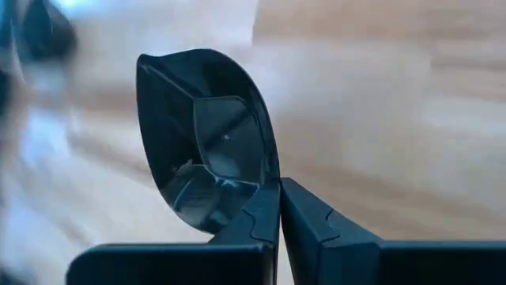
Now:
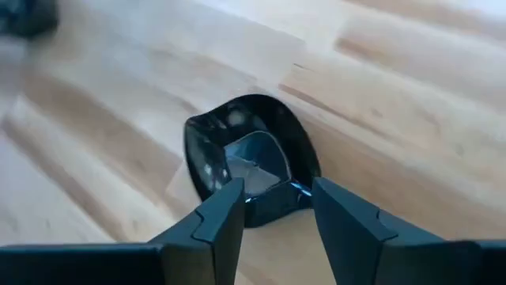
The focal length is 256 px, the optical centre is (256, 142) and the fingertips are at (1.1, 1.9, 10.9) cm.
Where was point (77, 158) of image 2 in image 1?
[130, 142]
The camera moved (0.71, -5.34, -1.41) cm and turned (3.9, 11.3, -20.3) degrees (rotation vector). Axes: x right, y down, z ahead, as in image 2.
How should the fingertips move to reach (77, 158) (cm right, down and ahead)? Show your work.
Match in image 1: (130, 142)
Lens distortion: small
Corrected for the turn = (130, 142) rotated by (-3.9, -11.3, 20.3) degrees = (67, 101)
Shift in y = 101 - 158 = -57 px
Pixels from centre = 101 - 142 = -41 px
Depth = (focal length * move down - pixels from centre * move ahead) / shift = (256 * (-5.34) - (-41) * (-1.41)) / (-57) = (-1367.04 - 57.81) / (-57) = -1424.85 / (-57) = 25.0 cm
Right of the camera: about -17.6 cm
Down from the camera: about 1.6 cm
Offset = (right, down, depth) - fingertips = (-17.6, 1.6, 25.0) - (1.1, 1.9, 10.9) = (-18.7, -0.3, 14.1) cm
Is that point where the fingertips would close? no
